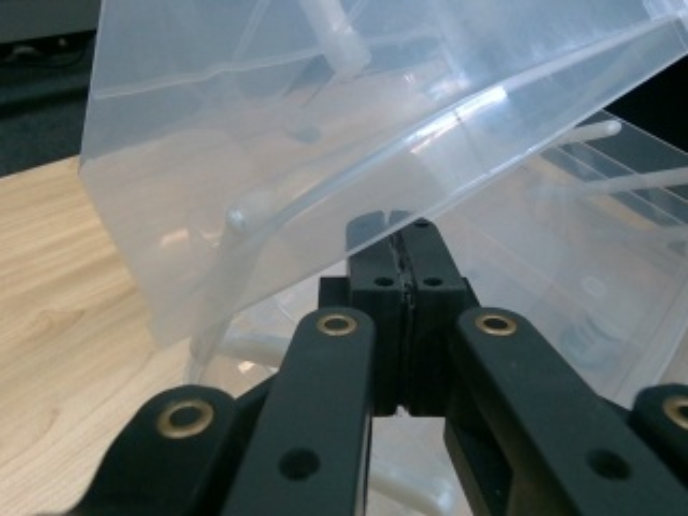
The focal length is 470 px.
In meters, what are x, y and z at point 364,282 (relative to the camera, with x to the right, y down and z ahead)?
(0.004, 0.005, 0.088)

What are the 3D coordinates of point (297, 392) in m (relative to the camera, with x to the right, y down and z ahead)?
(-0.006, 0.018, 0.062)

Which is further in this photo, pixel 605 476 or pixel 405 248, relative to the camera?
pixel 405 248

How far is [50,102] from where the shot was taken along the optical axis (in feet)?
5.35

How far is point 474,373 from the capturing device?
6.8 cm

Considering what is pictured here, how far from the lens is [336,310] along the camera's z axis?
0.269ft

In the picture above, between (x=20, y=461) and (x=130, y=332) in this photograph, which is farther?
(x=130, y=332)

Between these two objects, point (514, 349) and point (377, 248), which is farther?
point (377, 248)

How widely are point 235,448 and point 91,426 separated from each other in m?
0.28

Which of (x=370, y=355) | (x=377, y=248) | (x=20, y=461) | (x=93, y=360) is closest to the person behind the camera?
(x=370, y=355)

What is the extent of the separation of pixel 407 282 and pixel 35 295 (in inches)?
13.73

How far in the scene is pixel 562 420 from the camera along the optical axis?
55 mm

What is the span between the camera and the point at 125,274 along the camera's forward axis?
37.1cm

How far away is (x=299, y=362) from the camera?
68mm

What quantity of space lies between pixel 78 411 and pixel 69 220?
183 millimetres

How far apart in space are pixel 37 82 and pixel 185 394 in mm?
2062

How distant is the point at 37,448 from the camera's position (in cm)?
27.3

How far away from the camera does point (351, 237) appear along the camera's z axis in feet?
0.34

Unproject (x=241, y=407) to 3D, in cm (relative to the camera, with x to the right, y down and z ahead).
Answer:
(-1.4, 2.1, 6.6)

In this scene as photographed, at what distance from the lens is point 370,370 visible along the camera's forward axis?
67mm

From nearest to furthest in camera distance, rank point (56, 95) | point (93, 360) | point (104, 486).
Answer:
point (104, 486) < point (93, 360) < point (56, 95)

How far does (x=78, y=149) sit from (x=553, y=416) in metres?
1.71
